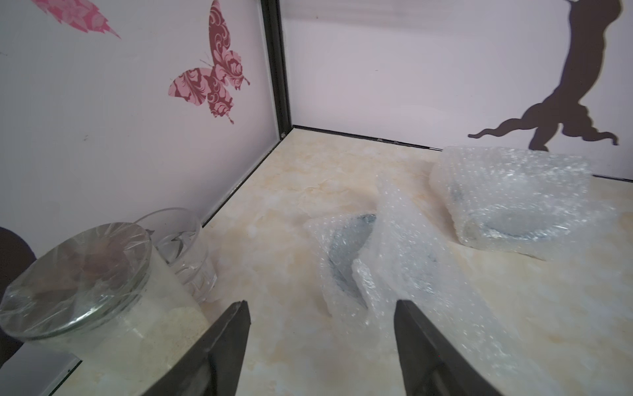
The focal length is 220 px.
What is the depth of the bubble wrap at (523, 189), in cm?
26.7
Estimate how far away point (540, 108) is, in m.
0.44
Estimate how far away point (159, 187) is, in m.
0.33
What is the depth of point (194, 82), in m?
0.36
